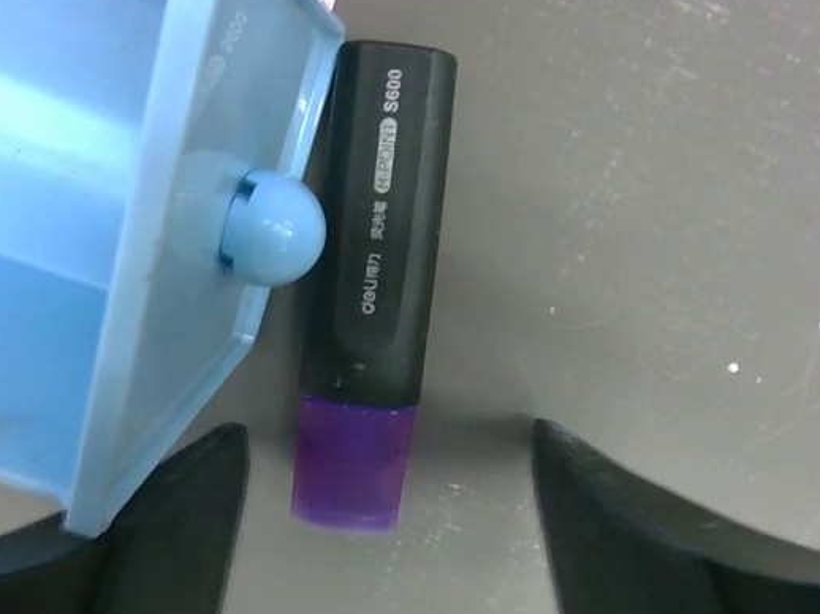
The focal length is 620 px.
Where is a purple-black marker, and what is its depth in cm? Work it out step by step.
Location: (394, 89)
Endpoints: (345, 528), (398, 45)
Apparent size = √((398 − 345)² + (528 − 45)²) = 486 px
Physical size ≈ 10.2 cm
Distance = focal length × physical size ÷ apparent size = 620 × 10.2 ÷ 486 = 13.0 cm
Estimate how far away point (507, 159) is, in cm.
13.4
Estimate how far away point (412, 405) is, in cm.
13.8
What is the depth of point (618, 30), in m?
0.125
